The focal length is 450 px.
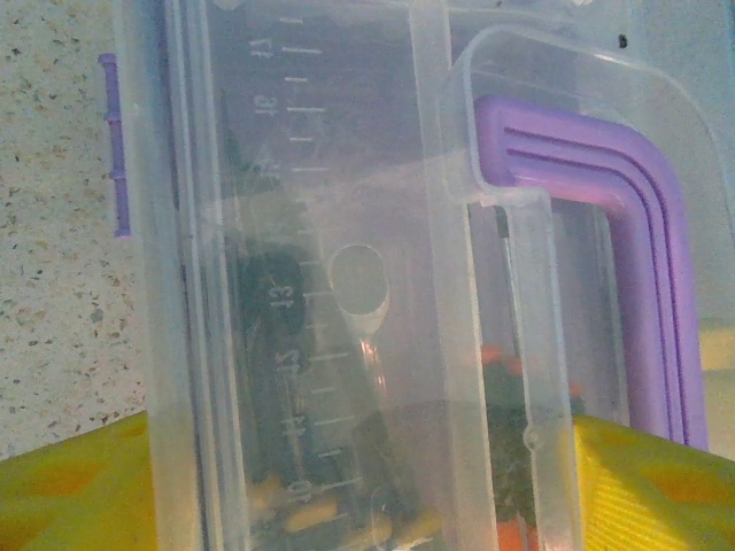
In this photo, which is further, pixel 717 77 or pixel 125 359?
pixel 717 77

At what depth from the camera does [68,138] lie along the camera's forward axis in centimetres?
16.6

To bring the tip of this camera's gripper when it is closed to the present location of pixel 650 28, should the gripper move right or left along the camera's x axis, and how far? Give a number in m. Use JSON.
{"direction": "right", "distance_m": 0.180}

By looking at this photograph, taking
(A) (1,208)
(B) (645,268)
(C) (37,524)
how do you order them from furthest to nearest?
(A) (1,208), (B) (645,268), (C) (37,524)

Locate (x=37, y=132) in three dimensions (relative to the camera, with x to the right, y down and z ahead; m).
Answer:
(-0.121, -0.052, 0.163)

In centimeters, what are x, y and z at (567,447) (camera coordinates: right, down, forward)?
(3.7, 3.2, 8.1)

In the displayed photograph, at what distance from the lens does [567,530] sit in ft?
0.264

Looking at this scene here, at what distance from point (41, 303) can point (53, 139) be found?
2.40 inches

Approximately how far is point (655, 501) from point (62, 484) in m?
0.089

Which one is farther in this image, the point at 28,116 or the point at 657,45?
the point at 657,45

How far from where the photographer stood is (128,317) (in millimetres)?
171

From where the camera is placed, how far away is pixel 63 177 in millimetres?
165

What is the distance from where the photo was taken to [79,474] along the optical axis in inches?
2.68

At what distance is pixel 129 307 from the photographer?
17.1cm

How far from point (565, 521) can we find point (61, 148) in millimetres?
196

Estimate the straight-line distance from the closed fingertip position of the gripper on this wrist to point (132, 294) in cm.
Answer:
12.4

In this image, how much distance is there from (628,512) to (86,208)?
18.7 centimetres

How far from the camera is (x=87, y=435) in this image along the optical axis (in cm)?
7.9

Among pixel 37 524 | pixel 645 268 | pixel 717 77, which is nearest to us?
pixel 37 524

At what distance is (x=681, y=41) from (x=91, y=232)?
1.202 ft

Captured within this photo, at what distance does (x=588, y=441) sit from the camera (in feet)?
0.262

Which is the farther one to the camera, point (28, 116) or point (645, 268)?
point (28, 116)

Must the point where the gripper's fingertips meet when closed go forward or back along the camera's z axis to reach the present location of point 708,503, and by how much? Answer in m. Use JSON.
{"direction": "back", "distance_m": 0.031}

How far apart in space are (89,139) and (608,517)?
0.197 metres

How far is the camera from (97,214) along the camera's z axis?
16.8 centimetres

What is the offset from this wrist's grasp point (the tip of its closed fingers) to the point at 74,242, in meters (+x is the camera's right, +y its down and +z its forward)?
(-0.111, -0.046, 0.072)

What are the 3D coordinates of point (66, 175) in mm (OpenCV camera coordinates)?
(-113, -37, 165)
